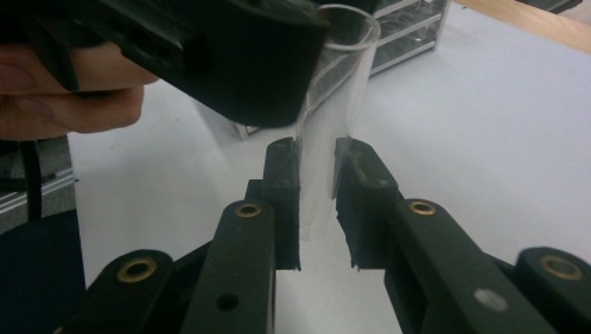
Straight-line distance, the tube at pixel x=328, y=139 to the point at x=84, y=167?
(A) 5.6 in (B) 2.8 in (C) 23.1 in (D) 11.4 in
(D) 11.4 in
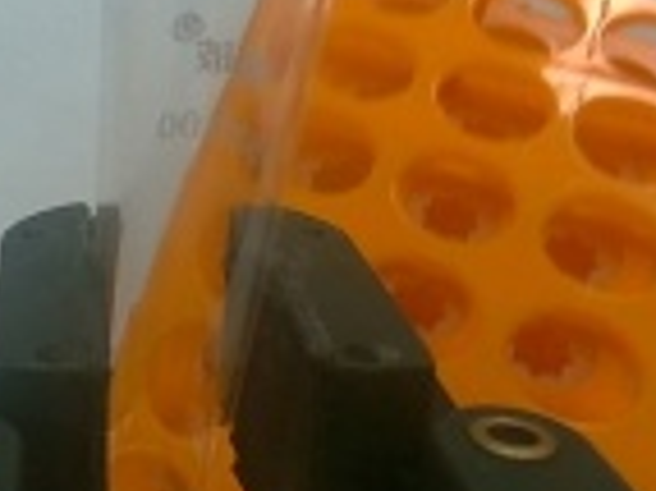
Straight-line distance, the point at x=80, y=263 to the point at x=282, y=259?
0.7 in
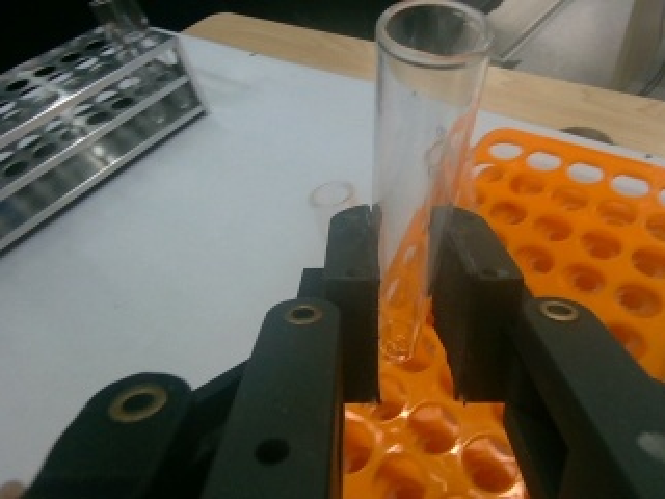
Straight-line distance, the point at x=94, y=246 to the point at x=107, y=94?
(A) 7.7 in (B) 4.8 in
(B) 4.8 in
